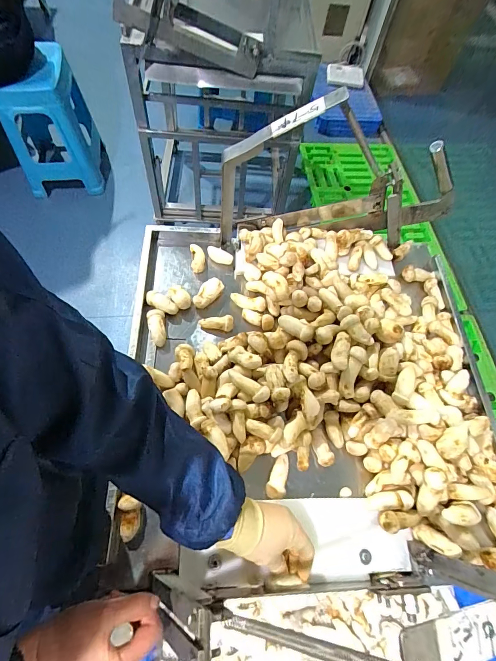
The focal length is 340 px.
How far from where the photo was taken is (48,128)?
1.692 m

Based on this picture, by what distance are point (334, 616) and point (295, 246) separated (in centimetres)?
67.1

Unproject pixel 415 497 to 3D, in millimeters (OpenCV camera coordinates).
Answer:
(233, 233, 475)

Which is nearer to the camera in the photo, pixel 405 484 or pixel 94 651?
pixel 94 651

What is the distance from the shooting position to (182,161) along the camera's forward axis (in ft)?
5.710

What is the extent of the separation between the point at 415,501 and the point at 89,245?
1.641 metres

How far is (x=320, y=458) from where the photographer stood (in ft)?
1.671

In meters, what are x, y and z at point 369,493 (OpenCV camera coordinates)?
(0.174, 0.232, 0.486)

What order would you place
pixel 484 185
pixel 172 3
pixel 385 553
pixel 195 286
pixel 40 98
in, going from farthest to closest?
pixel 484 185, pixel 40 98, pixel 172 3, pixel 195 286, pixel 385 553

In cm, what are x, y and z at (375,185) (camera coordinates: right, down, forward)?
(23.0, -26.1, 61.3)

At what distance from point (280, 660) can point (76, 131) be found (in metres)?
2.201

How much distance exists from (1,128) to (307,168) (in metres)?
1.418

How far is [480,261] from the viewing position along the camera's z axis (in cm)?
157.5

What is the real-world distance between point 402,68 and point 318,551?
90.01 inches

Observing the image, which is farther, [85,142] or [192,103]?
[85,142]

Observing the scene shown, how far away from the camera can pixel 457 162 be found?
1.701 m

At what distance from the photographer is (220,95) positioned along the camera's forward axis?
107.9cm

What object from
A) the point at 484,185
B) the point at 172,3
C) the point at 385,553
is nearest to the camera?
the point at 385,553

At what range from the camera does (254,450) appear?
48.2cm

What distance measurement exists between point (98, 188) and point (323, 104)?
1589mm

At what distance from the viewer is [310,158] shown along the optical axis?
5.581ft

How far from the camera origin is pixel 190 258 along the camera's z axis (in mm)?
659
